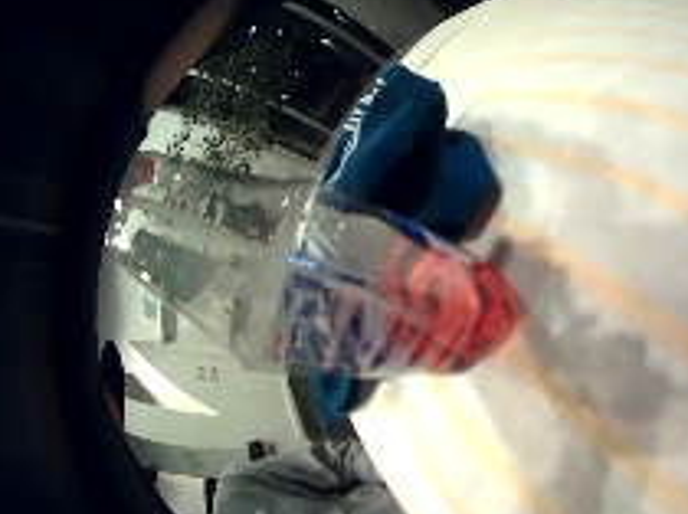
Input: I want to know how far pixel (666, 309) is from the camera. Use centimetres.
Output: 5.0
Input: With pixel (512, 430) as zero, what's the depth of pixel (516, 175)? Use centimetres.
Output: 5.3
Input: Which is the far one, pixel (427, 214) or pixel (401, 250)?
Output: pixel (427, 214)
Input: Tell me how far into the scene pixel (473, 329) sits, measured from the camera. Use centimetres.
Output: 10.7
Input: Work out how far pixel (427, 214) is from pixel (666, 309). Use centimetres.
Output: 15.8
